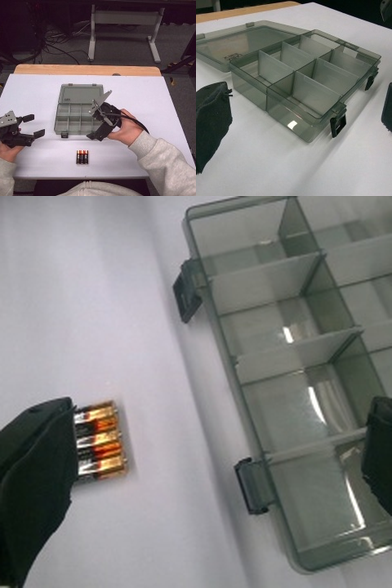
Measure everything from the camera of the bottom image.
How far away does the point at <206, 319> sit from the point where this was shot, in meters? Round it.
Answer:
about 0.23 meters
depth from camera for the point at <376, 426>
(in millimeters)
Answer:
about 90 millimeters
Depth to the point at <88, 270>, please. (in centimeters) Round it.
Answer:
about 24 centimeters
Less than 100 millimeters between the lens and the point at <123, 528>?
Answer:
no
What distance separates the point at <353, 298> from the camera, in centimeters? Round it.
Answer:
about 23 centimeters
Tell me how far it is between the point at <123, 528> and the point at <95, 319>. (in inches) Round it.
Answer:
about 5 inches
